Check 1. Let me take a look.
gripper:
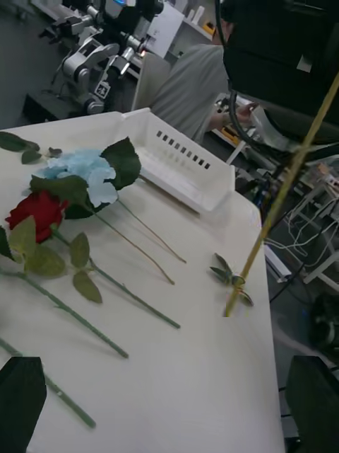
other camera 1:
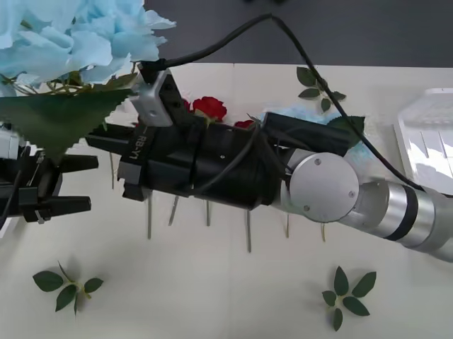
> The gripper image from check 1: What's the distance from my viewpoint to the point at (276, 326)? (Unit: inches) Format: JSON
{"estimate_in": 78.8}
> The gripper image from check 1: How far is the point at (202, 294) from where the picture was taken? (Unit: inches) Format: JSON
{"estimate_in": 21.4}
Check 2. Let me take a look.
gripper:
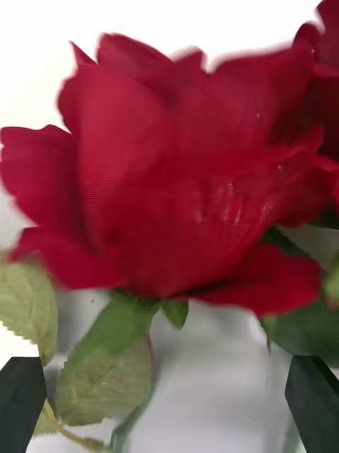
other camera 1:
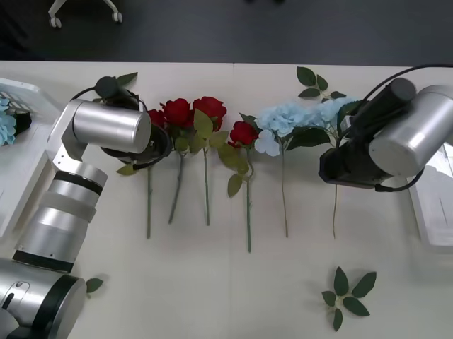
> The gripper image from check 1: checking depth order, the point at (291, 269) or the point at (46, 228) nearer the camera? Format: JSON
{"estimate": "point at (46, 228)"}
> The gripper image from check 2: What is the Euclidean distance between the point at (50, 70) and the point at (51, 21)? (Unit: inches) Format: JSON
{"estimate_in": 0.7}
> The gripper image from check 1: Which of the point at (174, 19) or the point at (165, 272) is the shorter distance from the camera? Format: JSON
{"estimate": "point at (165, 272)"}
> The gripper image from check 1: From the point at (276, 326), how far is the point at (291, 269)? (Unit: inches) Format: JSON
{"estimate_in": 39.6}
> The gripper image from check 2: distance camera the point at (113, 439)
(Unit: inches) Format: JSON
{"estimate_in": 4.9}
